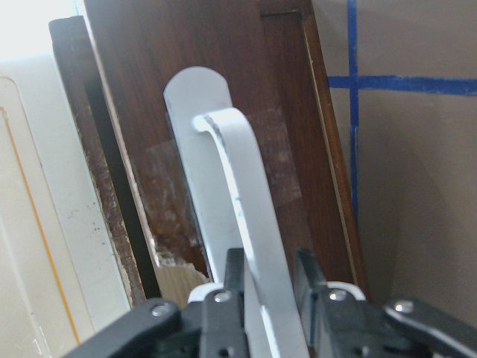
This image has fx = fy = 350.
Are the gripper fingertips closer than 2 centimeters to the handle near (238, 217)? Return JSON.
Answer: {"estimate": false}
